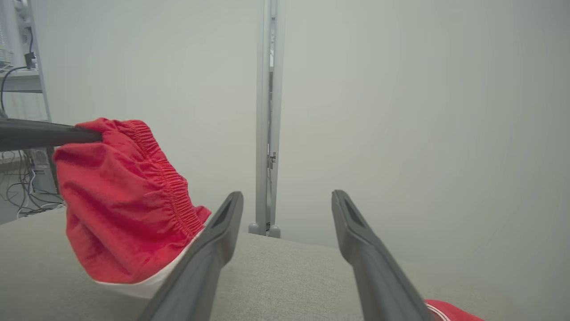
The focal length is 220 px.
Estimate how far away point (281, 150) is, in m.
0.70
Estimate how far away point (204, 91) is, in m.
0.71
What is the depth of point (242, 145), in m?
0.72
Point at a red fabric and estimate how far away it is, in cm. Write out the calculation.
Position in the image: (135, 220)
Edges: (76, 143), (165, 264)
Span in pixels = √((165 - 76)² + (264 - 143)²) = 150 px
Real span ≈ 12.3 cm
Depth = focal length · real span / span in pixels = 220 · 12.3 / 150 = 18.0 cm
